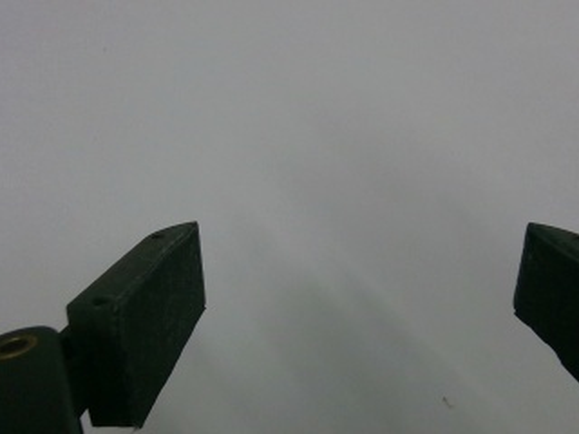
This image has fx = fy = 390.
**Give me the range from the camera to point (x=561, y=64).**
around 0.225m

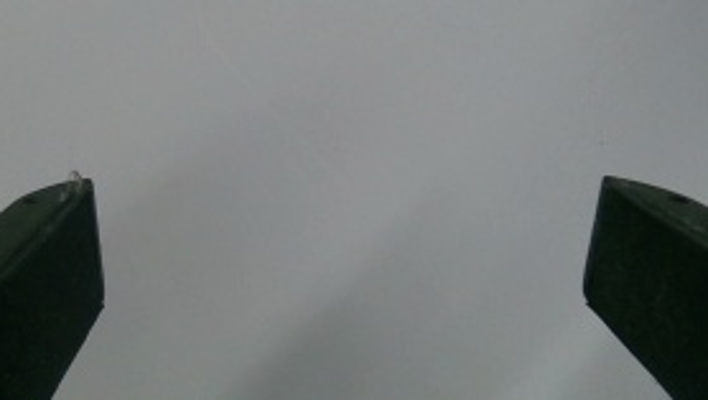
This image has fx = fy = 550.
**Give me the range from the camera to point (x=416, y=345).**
around 0.157m

